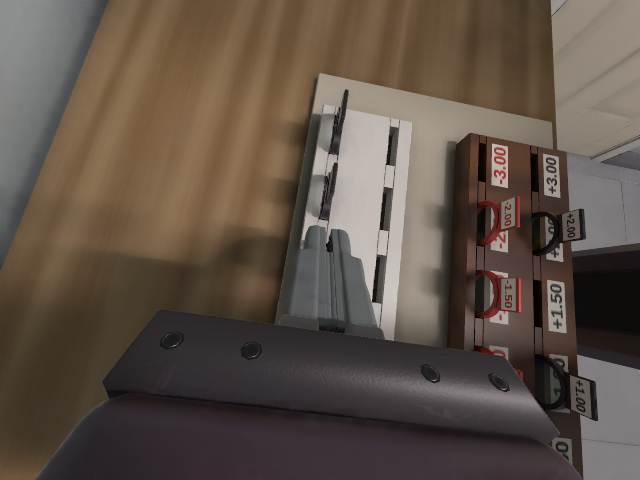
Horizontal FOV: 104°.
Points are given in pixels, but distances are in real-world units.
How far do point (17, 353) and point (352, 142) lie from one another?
0.315 meters

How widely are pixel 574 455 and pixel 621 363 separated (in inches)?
19.79

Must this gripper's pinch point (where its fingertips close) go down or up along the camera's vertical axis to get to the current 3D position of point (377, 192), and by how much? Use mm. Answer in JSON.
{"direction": "up", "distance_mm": 46}

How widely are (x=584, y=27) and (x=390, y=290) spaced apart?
114.0cm

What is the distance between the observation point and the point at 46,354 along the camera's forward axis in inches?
7.60

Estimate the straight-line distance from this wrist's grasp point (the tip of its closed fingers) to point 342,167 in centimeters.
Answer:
9.4

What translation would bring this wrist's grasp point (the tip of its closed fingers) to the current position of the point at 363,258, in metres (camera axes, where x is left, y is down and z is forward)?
(-0.033, 0.011, 0.051)

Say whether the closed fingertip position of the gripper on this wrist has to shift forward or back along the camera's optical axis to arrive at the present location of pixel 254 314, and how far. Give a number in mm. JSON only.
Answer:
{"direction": "forward", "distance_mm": 60}

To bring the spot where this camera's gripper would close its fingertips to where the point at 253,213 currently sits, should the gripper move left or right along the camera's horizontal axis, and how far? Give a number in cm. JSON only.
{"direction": "left", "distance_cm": 6.4}

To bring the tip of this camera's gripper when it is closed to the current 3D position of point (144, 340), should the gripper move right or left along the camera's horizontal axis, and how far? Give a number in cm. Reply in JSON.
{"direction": "left", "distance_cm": 4.1}

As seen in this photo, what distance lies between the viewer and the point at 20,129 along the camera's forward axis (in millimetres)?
210

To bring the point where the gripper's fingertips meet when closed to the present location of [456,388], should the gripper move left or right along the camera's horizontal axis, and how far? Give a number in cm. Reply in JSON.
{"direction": "right", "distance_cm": 2.9}

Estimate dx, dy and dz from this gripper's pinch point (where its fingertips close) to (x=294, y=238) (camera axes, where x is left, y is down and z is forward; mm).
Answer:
(25, -6, 67)

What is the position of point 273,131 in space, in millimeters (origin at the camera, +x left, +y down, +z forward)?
(46, -107, 246)

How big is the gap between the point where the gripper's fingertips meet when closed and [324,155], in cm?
10.1

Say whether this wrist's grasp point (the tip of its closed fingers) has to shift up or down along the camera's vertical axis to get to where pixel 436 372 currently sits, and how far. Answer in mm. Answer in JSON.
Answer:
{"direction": "down", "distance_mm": 28}

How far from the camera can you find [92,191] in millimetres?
219

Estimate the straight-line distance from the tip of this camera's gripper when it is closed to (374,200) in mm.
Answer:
85

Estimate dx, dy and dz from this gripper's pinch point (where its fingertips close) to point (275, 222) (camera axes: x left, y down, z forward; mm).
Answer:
(44, -21, 76)

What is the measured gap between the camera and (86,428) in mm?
40
